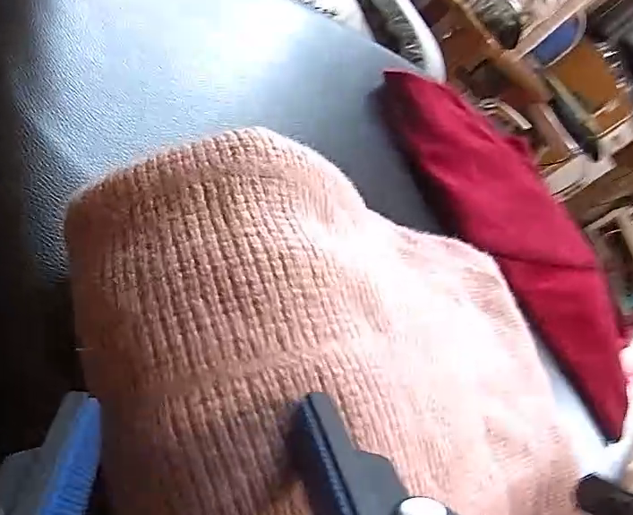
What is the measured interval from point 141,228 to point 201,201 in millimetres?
20

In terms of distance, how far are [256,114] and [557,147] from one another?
5.625ft

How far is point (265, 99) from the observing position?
36.6 cm

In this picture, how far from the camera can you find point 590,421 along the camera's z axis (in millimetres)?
543

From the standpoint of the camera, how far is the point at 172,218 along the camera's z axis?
156 mm

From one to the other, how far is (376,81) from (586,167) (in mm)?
2075

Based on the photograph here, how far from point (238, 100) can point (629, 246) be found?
2986mm

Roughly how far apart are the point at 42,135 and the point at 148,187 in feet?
0.321

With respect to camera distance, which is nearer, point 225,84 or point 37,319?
point 37,319

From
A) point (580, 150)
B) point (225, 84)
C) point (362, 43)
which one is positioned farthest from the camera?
point (580, 150)

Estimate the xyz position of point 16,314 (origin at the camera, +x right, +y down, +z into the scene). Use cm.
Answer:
(-10.4, 2.1, 17.1)

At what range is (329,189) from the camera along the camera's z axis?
193 mm

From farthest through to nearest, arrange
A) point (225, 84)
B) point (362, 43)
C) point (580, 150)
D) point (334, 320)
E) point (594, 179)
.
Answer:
1. point (594, 179)
2. point (580, 150)
3. point (362, 43)
4. point (225, 84)
5. point (334, 320)

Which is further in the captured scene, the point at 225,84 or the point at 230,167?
the point at 225,84

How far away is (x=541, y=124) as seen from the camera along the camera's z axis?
5.648 ft

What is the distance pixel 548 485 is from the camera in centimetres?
21.8

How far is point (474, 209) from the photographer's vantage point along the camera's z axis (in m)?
0.480

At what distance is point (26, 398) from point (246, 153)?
4.29 inches

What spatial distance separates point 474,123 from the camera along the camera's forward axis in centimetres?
55.0

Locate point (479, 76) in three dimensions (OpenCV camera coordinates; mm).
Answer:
(455, -475, 1391)

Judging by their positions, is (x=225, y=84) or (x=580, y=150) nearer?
(x=225, y=84)

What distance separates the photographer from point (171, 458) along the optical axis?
130mm

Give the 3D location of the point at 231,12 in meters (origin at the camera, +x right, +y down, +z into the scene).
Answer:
(-0.059, -0.190, 0.396)
